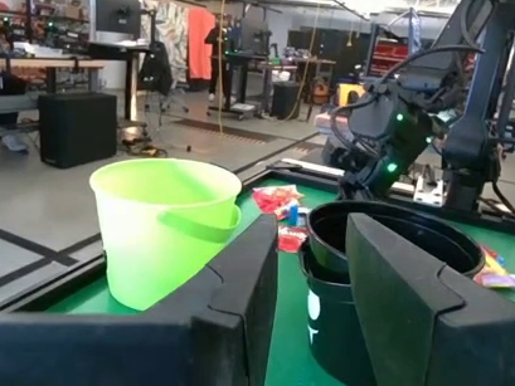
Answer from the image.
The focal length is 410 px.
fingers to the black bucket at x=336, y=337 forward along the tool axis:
154 mm
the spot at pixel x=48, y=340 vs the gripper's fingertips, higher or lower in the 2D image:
lower
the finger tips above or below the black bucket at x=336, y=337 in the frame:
above
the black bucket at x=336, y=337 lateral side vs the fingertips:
right
